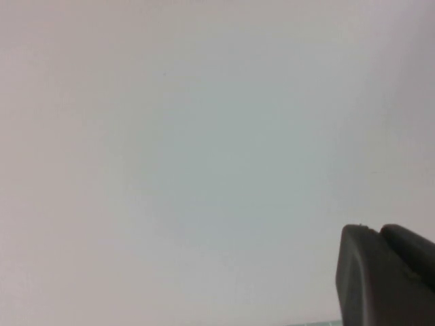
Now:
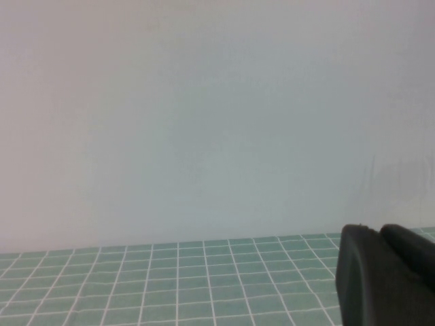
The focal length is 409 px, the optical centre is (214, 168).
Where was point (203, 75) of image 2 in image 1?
[178, 170]
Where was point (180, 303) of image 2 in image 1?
out of view
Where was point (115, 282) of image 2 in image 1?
out of view
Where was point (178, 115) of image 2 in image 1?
[154, 208]
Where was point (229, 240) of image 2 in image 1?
out of view
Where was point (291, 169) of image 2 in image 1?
[268, 257]
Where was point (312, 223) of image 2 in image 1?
[292, 312]
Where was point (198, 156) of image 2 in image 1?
[175, 248]
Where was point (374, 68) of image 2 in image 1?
[336, 160]
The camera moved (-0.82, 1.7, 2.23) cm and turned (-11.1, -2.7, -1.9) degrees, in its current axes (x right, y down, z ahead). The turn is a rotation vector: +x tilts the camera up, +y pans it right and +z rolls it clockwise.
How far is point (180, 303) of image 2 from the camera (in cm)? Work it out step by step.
In image 1: out of view, so can't triangulate
Depth by eye ≈ 52.5 cm
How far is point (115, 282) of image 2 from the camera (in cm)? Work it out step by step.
In image 1: out of view, so can't triangulate
Depth by eye ≈ 59.4 cm
